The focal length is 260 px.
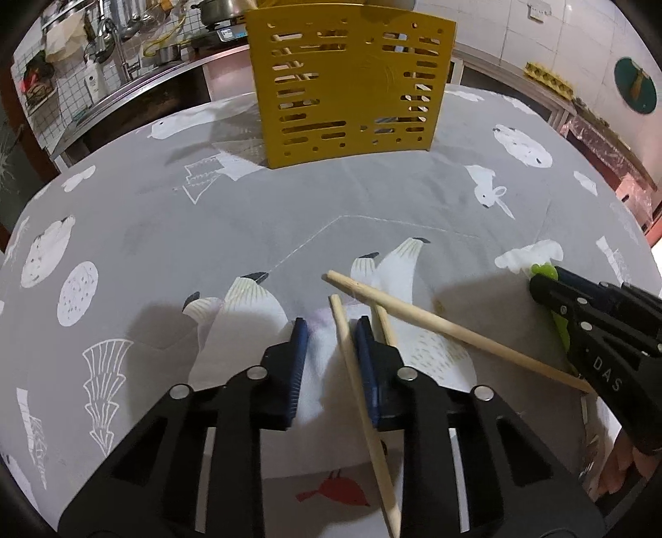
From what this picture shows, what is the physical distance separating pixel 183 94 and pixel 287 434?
42.75 inches

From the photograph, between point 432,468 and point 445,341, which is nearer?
point 432,468

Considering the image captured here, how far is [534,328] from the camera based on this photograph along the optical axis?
0.119 meters

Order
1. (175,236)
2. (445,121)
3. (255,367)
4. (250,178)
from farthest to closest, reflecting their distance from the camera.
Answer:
(445,121), (250,178), (175,236), (255,367)

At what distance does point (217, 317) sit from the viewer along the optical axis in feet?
0.417

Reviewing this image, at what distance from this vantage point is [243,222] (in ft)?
0.528

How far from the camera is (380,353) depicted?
9.1cm

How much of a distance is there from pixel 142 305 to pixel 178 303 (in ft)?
0.098

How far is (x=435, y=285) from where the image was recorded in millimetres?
136

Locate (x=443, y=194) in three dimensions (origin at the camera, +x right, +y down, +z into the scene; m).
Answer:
(0.086, -0.052, 0.177)

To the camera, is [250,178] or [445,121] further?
[445,121]

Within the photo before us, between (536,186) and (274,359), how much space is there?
0.281m

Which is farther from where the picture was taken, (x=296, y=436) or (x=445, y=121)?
(x=445, y=121)

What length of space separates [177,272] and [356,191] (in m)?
0.133

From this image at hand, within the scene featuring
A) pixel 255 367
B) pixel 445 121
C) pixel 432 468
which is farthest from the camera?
pixel 445 121

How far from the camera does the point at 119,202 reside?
17.6 cm

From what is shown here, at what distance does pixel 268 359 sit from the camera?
87 millimetres

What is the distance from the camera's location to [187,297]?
0.433ft

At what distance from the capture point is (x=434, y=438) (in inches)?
1.95

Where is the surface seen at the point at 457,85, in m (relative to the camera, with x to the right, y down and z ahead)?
(0.220, -0.309, 0.324)

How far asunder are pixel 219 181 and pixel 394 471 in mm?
221

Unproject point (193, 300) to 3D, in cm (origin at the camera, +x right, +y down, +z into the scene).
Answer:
(-7.9, 2.1, 13.1)

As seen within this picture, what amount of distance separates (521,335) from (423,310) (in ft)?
0.227
